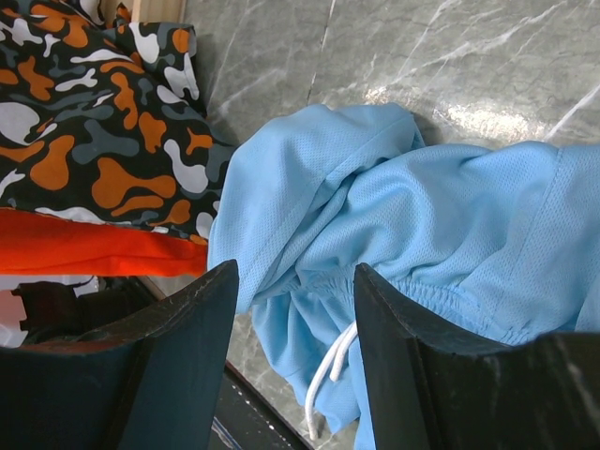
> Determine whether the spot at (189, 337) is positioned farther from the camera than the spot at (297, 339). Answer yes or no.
No.
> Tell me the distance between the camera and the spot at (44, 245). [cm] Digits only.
32.2
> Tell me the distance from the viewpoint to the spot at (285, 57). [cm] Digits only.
32.9
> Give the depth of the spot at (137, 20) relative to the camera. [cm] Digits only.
39.2
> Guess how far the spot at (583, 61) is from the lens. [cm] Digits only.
19.3
